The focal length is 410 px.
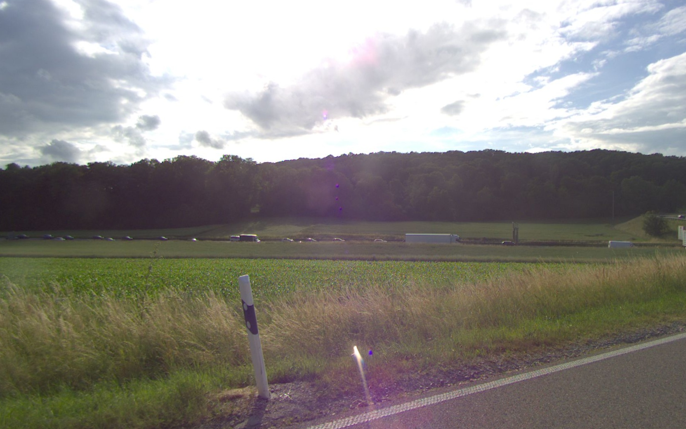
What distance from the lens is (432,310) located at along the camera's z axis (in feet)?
23.3

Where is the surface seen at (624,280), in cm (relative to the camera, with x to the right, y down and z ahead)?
(695, 158, 997)

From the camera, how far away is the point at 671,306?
800 centimetres

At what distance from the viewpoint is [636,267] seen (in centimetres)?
1087

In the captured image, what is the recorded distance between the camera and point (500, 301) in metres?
7.71

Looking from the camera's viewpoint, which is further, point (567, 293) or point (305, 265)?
point (305, 265)

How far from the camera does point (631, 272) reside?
397 inches

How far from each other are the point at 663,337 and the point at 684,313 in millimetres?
2444

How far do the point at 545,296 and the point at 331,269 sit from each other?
879 inches

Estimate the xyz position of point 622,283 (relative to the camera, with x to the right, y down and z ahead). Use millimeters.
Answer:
(6661, 1582, 9619)

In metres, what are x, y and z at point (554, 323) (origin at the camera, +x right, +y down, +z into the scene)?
(3.25, 1.61, 6.17)

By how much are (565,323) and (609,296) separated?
12.7 ft

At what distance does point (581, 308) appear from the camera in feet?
25.3

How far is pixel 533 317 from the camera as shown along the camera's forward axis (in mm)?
6649

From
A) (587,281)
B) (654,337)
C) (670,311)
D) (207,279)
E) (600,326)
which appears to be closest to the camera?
(654,337)

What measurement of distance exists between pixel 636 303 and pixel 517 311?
308 centimetres

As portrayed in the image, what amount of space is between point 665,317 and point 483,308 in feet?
10.4

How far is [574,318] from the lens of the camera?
672cm

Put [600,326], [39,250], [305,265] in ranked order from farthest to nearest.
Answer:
1. [39,250]
2. [305,265]
3. [600,326]

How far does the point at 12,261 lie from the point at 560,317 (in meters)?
49.5

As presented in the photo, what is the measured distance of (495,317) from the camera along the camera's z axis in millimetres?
7151

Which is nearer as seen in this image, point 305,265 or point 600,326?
point 600,326

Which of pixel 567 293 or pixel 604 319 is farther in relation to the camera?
pixel 567 293
